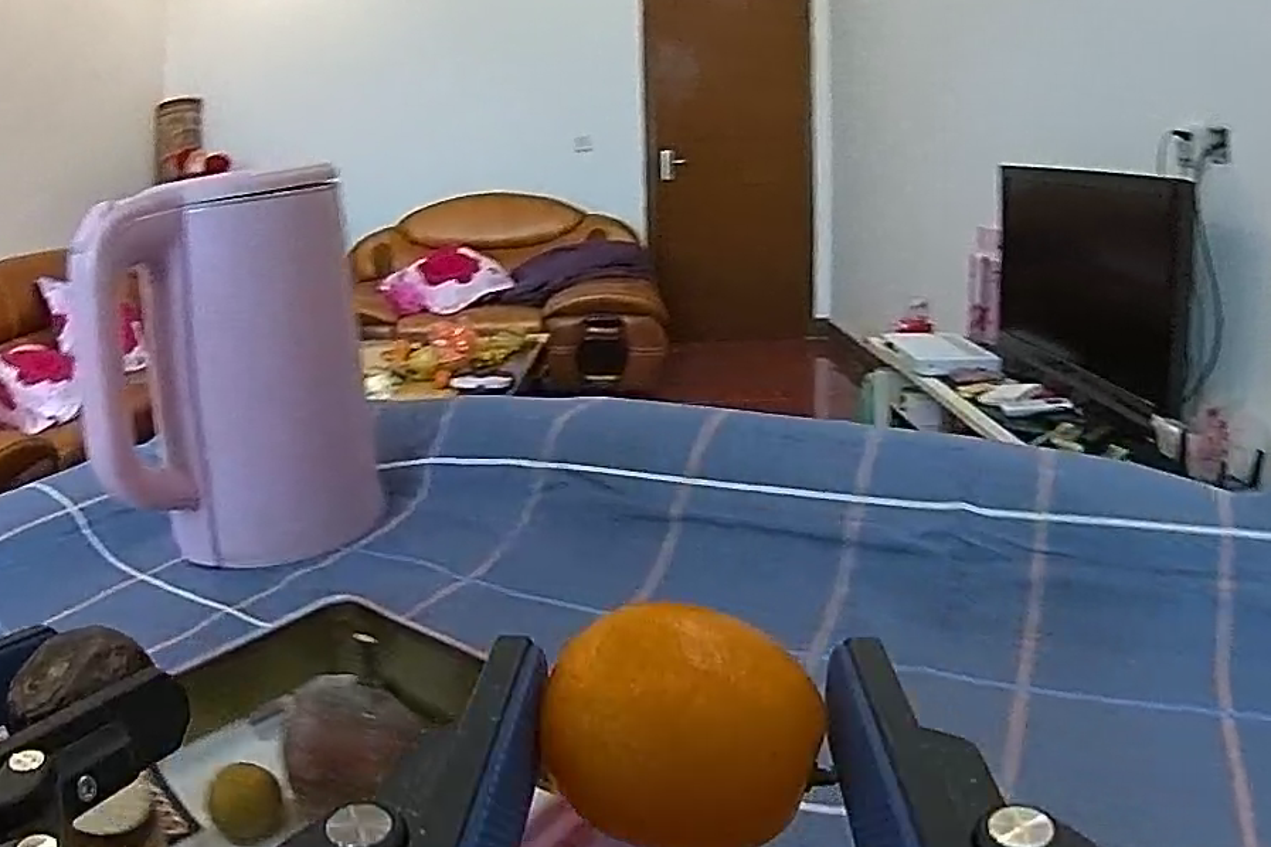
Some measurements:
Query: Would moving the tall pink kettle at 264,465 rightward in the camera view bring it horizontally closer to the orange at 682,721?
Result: Yes
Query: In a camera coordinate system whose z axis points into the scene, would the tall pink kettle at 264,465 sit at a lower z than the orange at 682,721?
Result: No
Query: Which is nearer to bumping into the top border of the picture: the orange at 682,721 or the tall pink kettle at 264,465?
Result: The tall pink kettle
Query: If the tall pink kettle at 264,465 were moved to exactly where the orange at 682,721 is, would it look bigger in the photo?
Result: Yes
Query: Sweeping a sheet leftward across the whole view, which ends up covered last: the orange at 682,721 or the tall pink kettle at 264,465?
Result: The tall pink kettle
